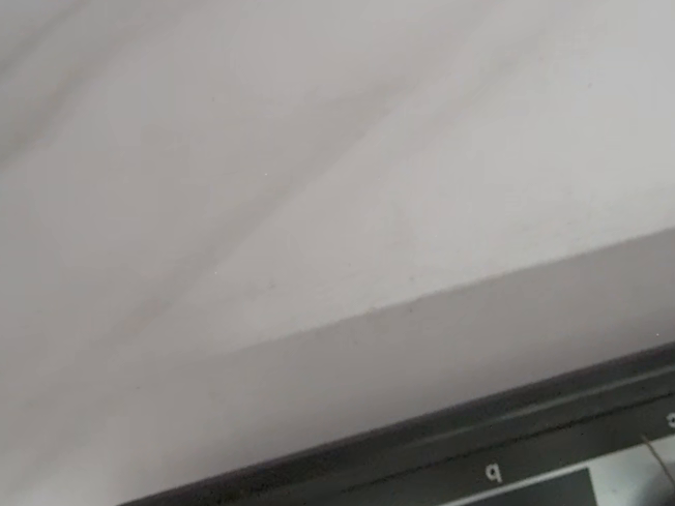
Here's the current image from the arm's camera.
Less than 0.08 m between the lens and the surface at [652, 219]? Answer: No.
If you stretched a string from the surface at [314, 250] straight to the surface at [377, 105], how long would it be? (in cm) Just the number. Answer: 3.2
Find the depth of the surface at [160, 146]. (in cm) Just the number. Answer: 14.8
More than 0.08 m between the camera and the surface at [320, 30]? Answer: Yes.
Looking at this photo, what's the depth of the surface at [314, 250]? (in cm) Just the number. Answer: 14.7
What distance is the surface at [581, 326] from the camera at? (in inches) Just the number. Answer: 5.8
